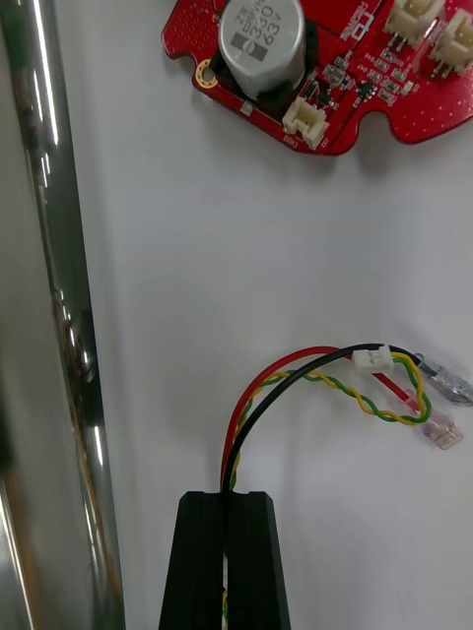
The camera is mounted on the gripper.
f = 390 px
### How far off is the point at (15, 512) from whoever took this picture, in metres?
0.102 m.

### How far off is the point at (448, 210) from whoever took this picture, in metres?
0.096 m.

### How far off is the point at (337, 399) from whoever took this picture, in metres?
0.112 m.

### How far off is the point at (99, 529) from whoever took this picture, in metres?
0.130 m.

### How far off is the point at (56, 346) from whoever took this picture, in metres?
0.108 m.

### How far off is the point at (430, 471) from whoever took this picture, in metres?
0.115 m.

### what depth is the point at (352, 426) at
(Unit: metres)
0.114 m.

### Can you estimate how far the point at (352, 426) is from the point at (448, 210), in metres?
0.064 m.

